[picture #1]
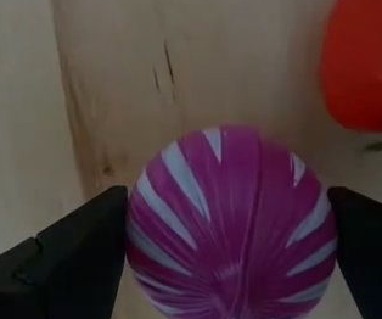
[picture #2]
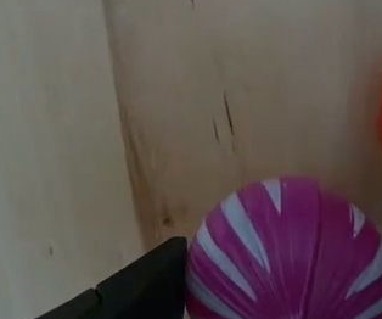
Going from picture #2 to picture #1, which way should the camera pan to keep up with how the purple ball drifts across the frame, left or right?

left

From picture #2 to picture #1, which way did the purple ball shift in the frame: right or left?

left

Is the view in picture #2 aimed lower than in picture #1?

no

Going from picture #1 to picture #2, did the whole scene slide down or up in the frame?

down

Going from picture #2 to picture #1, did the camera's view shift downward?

yes

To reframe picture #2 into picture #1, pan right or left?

right

